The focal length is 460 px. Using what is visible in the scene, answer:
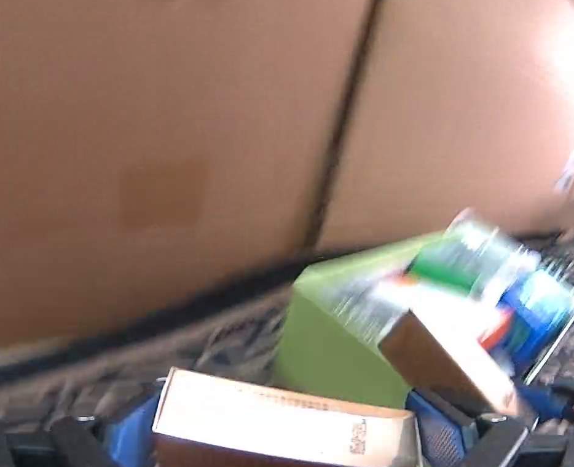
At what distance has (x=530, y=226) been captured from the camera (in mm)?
791

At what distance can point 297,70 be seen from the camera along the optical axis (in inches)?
14.22

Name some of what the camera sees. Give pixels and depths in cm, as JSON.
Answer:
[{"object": "copper-coloured box", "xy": [284, 441], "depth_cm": 11.0}]

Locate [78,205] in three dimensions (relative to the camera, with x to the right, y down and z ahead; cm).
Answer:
(-15.0, -2.3, 30.8)

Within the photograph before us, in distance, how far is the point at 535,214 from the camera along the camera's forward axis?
2.556 feet

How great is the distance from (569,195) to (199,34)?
2.855 ft

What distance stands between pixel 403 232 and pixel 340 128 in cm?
18.4

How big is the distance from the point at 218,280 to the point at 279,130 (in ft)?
0.493

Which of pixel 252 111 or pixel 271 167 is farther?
pixel 271 167

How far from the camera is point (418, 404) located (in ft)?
0.409

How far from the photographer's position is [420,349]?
0.223m

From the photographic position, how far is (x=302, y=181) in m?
0.429

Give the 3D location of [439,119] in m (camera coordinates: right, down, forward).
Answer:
(0.171, -0.132, 0.486)

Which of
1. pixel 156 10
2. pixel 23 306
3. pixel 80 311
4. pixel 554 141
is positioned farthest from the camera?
pixel 554 141

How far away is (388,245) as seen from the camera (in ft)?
1.787

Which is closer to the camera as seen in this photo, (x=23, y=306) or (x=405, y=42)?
(x=23, y=306)

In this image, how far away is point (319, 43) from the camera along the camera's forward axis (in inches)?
14.15

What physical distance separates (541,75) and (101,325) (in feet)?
2.119
